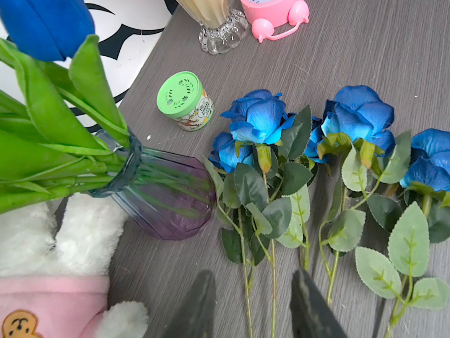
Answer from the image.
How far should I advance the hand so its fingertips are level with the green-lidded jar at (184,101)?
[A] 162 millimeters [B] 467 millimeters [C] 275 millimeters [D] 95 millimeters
[C]
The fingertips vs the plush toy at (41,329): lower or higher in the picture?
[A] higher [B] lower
[A]
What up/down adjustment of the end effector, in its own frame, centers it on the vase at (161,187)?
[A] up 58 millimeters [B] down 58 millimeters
[B]
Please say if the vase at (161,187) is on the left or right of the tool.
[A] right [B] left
[B]
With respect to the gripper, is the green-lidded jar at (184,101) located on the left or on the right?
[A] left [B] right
[A]
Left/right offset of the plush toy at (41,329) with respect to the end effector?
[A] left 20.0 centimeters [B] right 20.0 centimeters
[A]
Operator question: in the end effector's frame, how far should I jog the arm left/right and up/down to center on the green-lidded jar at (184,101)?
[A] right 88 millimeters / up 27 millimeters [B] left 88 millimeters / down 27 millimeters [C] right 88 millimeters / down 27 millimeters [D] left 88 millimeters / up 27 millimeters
[B]
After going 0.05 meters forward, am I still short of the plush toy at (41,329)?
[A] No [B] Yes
[B]
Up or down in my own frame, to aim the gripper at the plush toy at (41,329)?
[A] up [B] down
[B]
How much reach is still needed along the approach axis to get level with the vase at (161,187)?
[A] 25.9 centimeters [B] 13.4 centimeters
[B]
